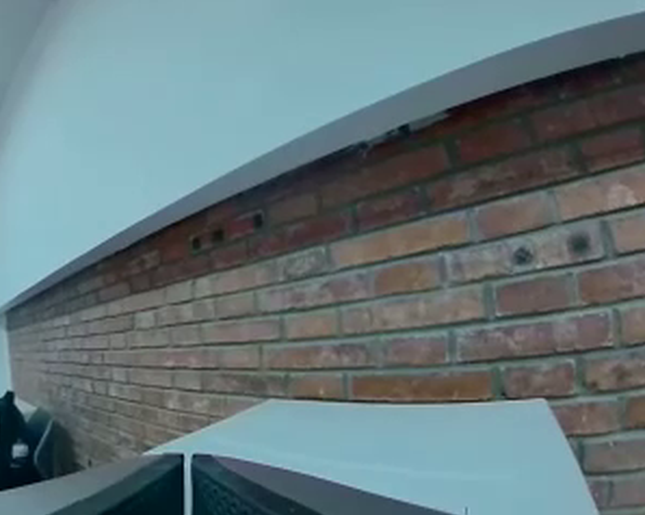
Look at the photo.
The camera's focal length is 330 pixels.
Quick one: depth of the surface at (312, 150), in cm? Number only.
57.3
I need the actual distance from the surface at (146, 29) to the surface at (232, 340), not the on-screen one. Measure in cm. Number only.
89.8
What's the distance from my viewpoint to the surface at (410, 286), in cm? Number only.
57.7
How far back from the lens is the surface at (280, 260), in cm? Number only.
68.9
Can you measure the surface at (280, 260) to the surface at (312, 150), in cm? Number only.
23.4
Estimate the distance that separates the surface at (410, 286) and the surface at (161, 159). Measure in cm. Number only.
57.6
